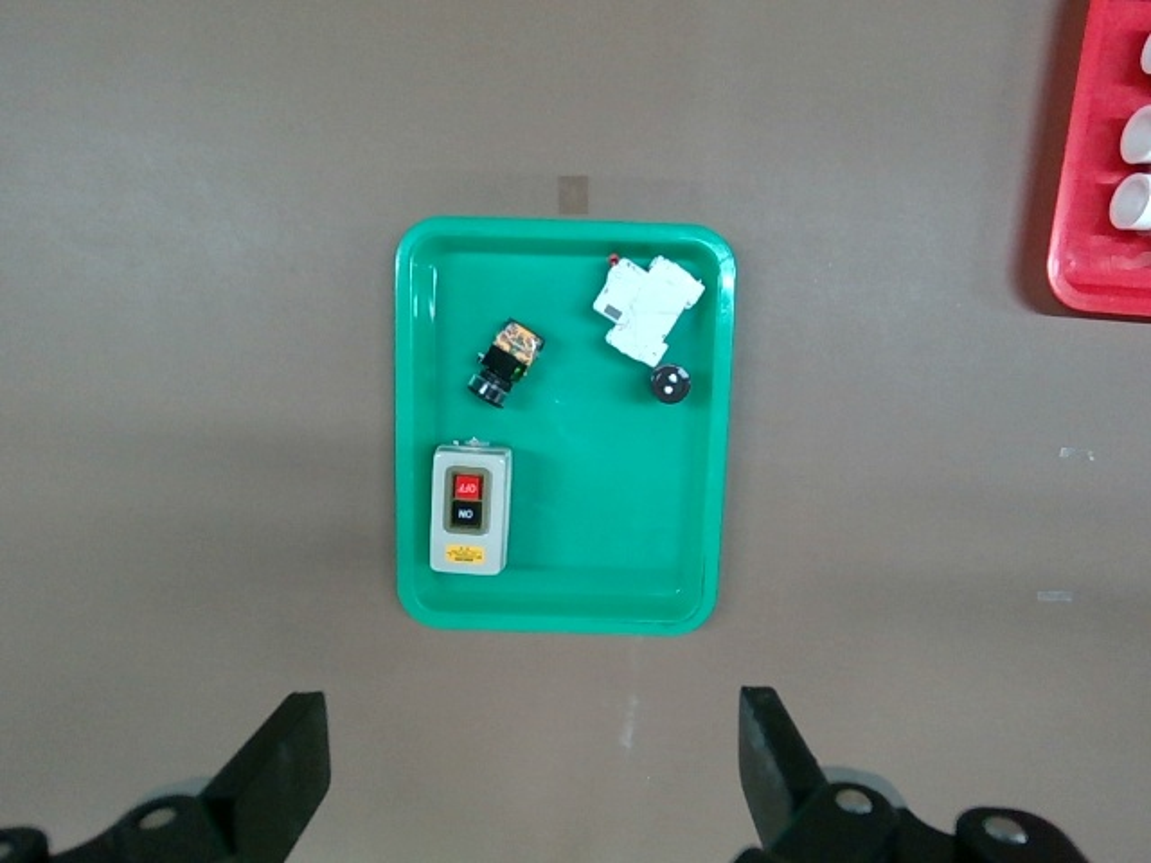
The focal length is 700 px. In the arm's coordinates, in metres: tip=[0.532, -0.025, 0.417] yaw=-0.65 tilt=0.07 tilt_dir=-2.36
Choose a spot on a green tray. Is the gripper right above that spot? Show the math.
Green tray: at (617, 489)
Where the gripper would land: (573, 433)
Gap right in the image ≈ 0.036 m
Gap up in the image ≈ -0.049 m
Image right, in the arm's axes = (cos(yaw), sin(yaw)) = (cos(-0.65), sin(-0.65)) = (0.796, -0.605)
Image up, in the arm's axes = (-sin(yaw), cos(yaw)) = (0.605, 0.796)
Move = gap right * image right + gap up * image up = 0.036 * (0.796, -0.605) + (-0.049) * (0.605, 0.796) = (-0.001, -0.061) m
Target = tip + move = (0.532, -0.025) + (-0.001, -0.061) = (0.531, -0.086) m
Distance to move = sqrt((-0.001)^2 + (-0.061)^2) = 0.061 m
Lined up (within 0.02 m)? 0.061 >= 0.02, so no
